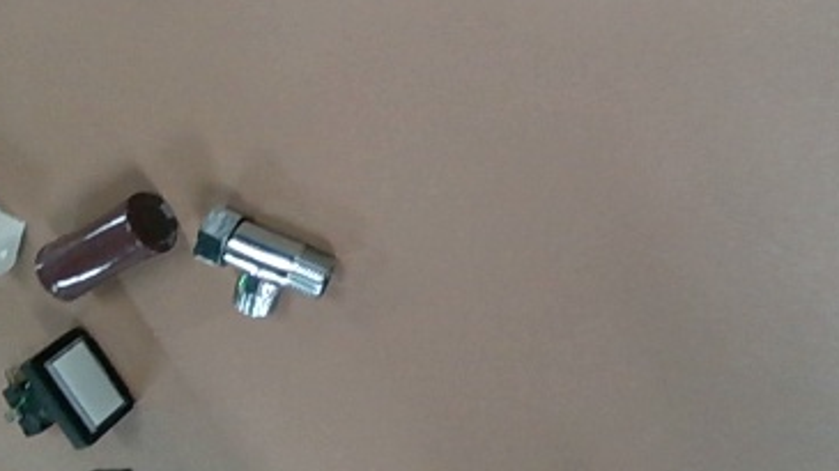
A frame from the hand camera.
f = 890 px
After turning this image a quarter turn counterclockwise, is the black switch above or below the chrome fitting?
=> below
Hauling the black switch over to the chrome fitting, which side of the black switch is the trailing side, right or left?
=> left
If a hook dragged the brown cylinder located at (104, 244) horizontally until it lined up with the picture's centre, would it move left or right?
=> right
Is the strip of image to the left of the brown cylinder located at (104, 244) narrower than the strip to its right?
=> yes
